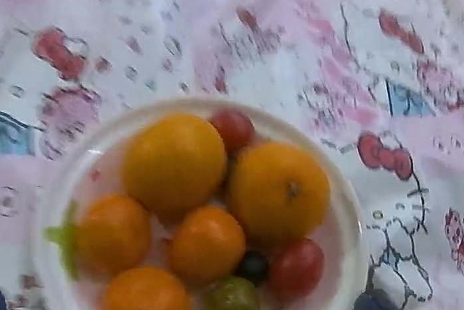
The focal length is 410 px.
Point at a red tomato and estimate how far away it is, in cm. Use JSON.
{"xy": [295, 273], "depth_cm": 21.7}
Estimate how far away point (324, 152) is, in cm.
26.3
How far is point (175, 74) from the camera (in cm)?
31.1
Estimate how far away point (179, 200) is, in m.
0.230
